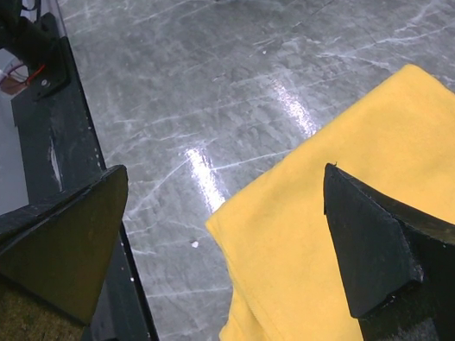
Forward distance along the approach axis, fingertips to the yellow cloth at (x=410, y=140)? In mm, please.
approx. 102 millimeters
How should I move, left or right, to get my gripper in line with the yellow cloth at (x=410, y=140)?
right
